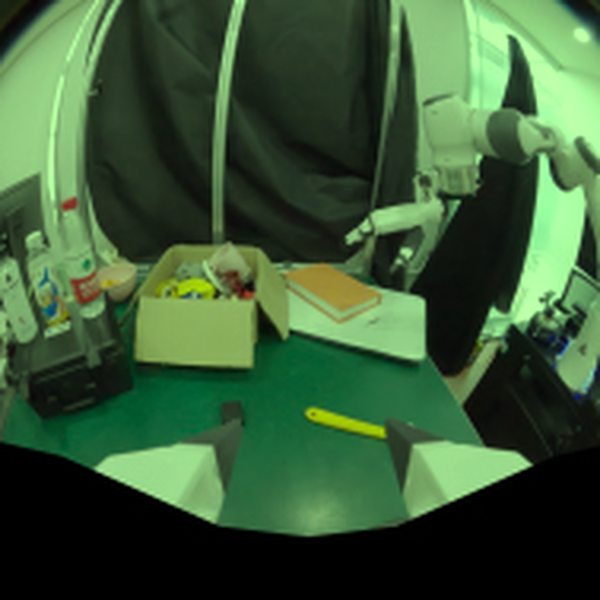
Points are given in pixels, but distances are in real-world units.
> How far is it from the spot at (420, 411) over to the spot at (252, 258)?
Measured point to point, the spot at (420, 411) and the spot at (252, 258) are 22 inches apart.
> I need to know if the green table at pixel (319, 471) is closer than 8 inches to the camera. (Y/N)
N
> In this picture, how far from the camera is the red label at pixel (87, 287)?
The red label at pixel (87, 287) has a depth from the camera of 15 inches.
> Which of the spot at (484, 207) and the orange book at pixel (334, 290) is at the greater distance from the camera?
Measured from the camera, the farther of the spot at (484, 207) and the orange book at pixel (334, 290) is the spot at (484, 207).
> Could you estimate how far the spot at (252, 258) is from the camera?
The spot at (252, 258) lies at roughly 29 inches from the camera.
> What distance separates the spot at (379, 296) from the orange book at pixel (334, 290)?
The distance separating the spot at (379, 296) and the orange book at pixel (334, 290) is roughly 5 inches.
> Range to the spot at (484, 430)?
The distance from the camera to the spot at (484, 430) comes out to 30 inches.
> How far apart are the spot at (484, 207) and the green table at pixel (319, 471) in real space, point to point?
The segment joining the spot at (484, 207) and the green table at pixel (319, 471) has a length of 46 inches.
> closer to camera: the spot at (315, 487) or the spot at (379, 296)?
Between the spot at (315, 487) and the spot at (379, 296), the one closer to the camera is the spot at (315, 487).
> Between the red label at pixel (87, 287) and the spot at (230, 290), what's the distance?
The Euclidean distance from the red label at pixel (87, 287) to the spot at (230, 290) measures 13 inches.
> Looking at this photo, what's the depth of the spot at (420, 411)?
The estimated depth of the spot at (420, 411) from the camera is 18 inches.
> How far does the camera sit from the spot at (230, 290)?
In camera coordinates, the spot at (230, 290) has a depth of 25 inches.
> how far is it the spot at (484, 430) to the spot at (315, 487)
The spot at (484, 430) and the spot at (315, 487) sit about 32 inches from each other.
